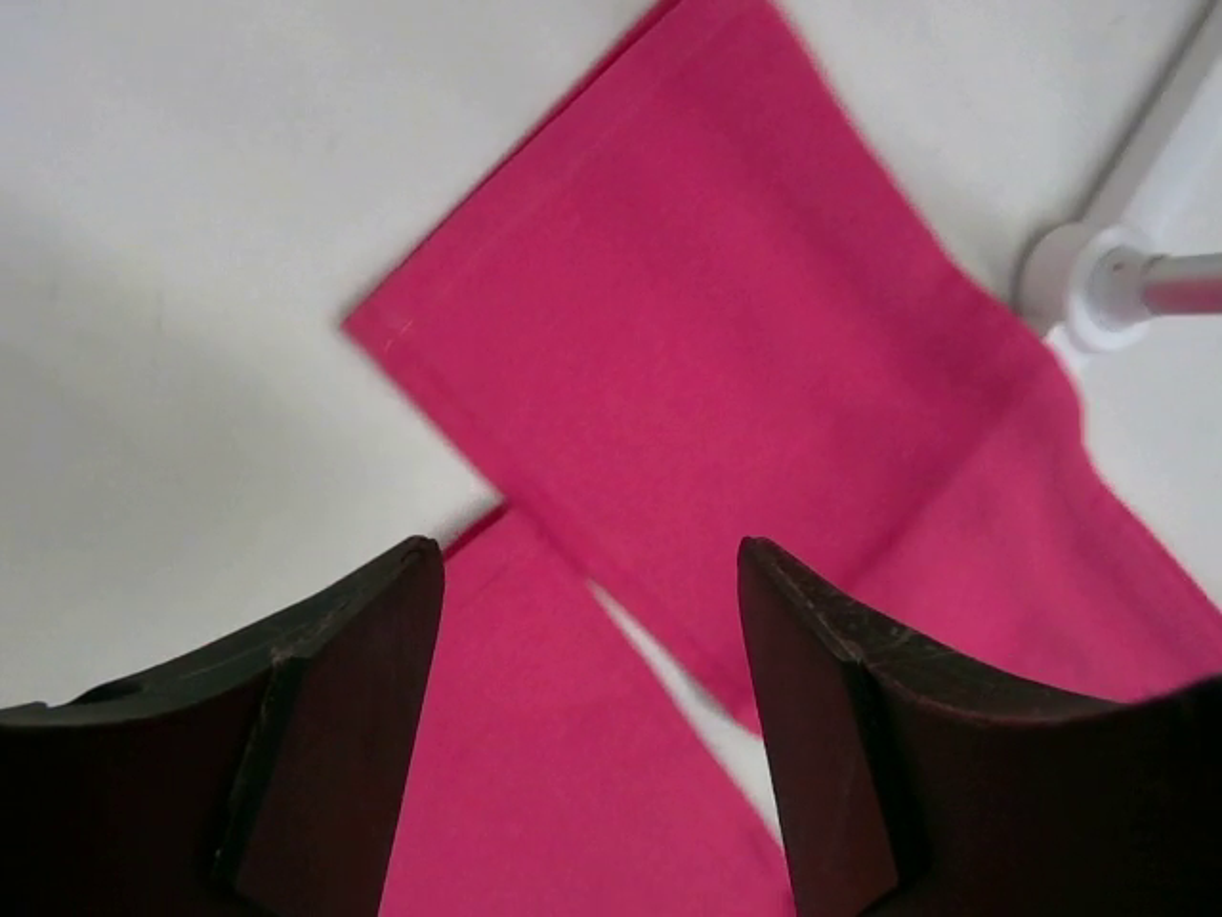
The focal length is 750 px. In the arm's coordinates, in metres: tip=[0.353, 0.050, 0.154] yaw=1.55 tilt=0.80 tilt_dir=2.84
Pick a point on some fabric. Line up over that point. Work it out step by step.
Fabric: pixel (690, 329)
Where the gripper would land: (498, 464)
Error right in the image ≈ 0.077 m
Error up in the image ≈ 0.052 m
Image right, in the arm's axes = (cos(yaw), sin(yaw)) = (cos(1.55), sin(1.55)) = (0.021, 1.000)
Image up, in the arm's axes = (-sin(yaw), cos(yaw)) = (-1.000, 0.021)
Move = error right × image right + error up × image up = 0.077 × (0.021, 1.000) + 0.052 × (-1.000, 0.021) = (-0.050, 0.078) m
Goal = tip + move = (0.353, 0.050) + (-0.050, 0.078) = (0.303, 0.128) m
Length of the move = √((-0.050)² + 0.078²) = 0.093 m
Lined up before moving (within 0.02 m)? 0.093 ≥ 0.02, so no
